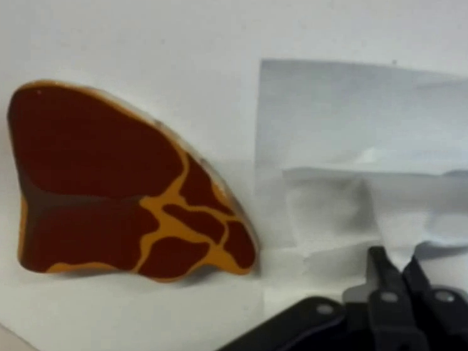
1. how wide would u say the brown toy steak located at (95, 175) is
6.9 centimeters.
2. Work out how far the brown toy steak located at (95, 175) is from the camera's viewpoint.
15.2 centimeters.
